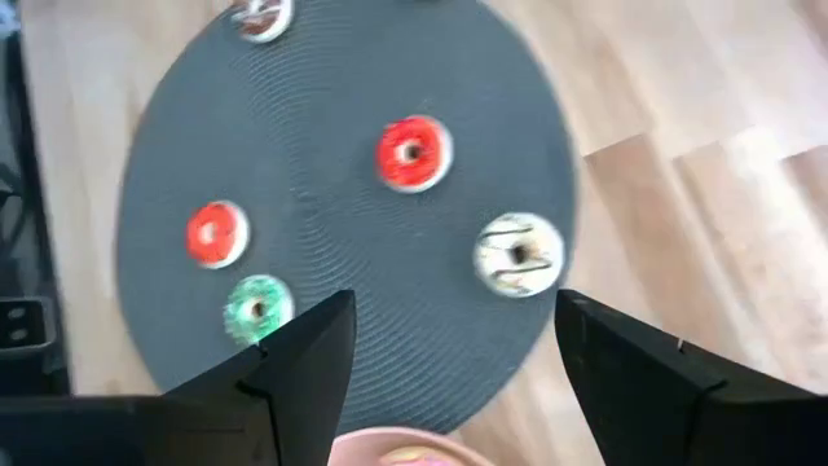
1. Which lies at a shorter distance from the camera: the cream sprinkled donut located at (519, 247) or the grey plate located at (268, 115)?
the cream sprinkled donut
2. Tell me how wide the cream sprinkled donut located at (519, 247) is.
5.0 centimetres
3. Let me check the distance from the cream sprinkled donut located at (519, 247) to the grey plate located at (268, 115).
22.0 centimetres
